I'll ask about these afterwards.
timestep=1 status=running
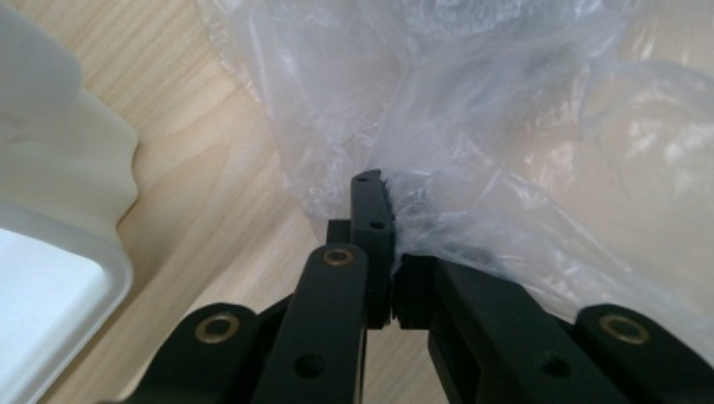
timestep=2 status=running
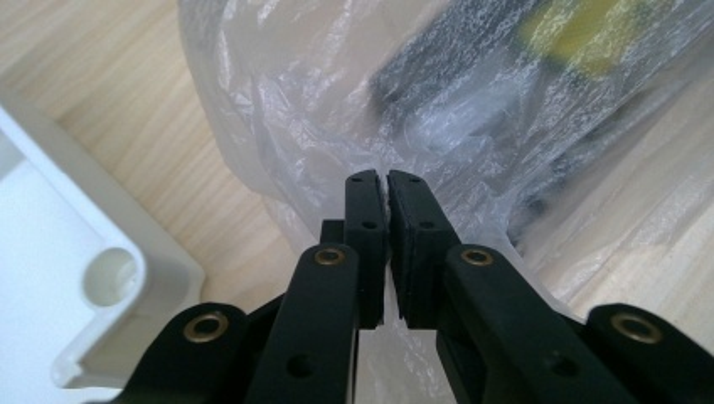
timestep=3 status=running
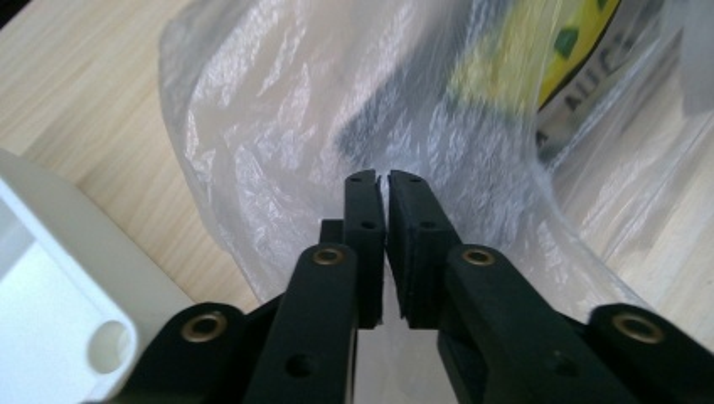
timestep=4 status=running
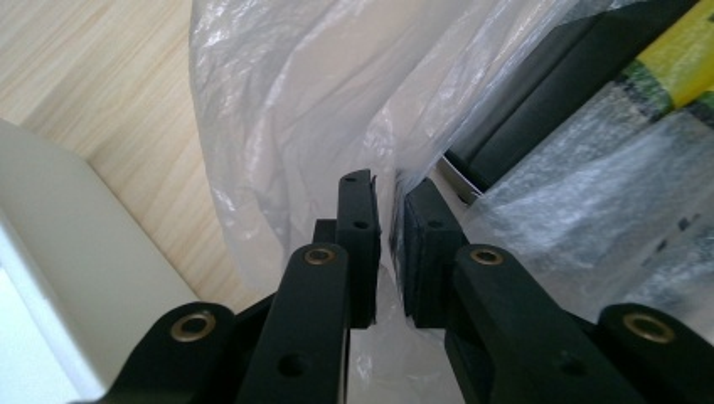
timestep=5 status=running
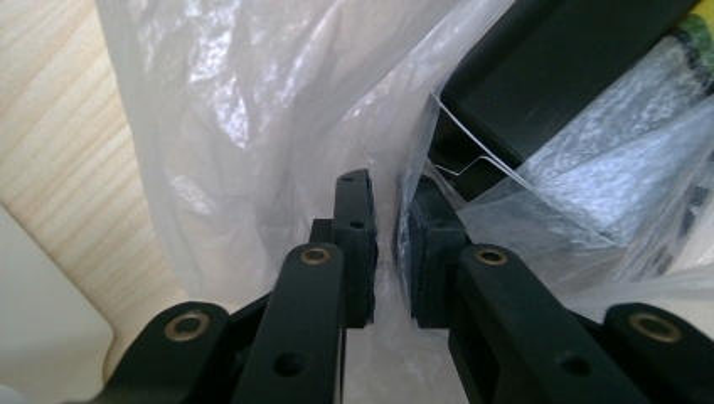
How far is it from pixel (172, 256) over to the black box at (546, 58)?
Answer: They're about 0.133m apart.
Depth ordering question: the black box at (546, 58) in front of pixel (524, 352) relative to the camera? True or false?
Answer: False.
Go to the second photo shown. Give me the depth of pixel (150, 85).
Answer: Looks like 0.216m.
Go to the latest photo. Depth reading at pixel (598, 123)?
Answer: It's about 0.103m away.
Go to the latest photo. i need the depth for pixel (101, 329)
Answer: Somewhere near 0.111m.
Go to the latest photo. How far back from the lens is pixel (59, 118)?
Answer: Depth: 0.132m.
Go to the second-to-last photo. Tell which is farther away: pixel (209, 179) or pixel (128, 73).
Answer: Pixel (128, 73) is the more distant one.
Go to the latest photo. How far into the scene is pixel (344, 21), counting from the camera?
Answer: It's roughly 0.127m from the lens.
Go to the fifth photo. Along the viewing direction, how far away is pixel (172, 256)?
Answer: About 0.122m from the camera.
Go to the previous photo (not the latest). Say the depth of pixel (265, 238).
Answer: The camera is 0.163m from pixel (265, 238).
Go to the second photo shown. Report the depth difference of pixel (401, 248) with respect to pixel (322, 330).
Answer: It's 0.032m deeper.
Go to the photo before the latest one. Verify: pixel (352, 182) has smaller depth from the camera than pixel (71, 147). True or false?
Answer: True.
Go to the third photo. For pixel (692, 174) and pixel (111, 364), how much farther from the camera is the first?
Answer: Roughly 0.057m farther from the camera.
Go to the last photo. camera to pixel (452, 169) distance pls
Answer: Its depth is about 0.108m.
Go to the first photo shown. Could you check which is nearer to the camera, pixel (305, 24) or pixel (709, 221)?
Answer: Pixel (709, 221) is nearer.
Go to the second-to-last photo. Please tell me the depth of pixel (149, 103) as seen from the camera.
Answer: It's 0.200m away.
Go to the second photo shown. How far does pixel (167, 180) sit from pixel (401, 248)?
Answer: It's about 0.157m.
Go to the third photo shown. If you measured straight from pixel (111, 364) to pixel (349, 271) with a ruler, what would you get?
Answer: roughly 0.094m
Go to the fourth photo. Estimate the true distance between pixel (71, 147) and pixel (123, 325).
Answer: Roughly 0.156m.
